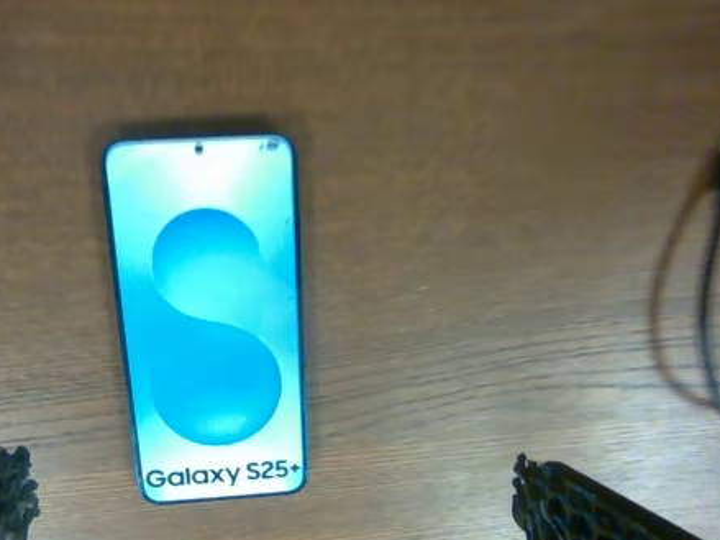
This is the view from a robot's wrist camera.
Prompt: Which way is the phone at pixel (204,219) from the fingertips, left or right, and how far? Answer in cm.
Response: Maybe 3.2 cm left.

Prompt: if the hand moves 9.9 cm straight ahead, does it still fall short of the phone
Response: Yep.

